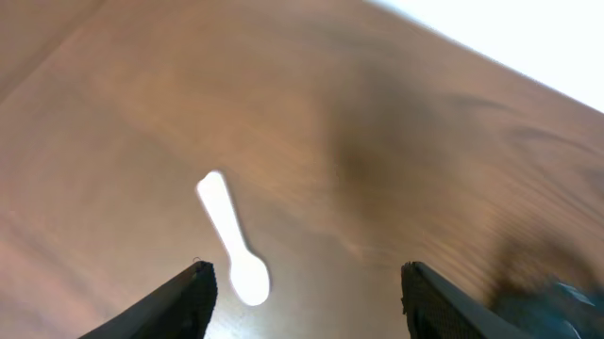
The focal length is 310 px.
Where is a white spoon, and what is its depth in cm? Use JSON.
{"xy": [250, 282], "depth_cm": 33.8}
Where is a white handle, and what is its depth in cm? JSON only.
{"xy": [212, 191], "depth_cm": 37.1}
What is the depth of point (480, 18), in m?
0.402
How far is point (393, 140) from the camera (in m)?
0.399
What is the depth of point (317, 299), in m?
0.344
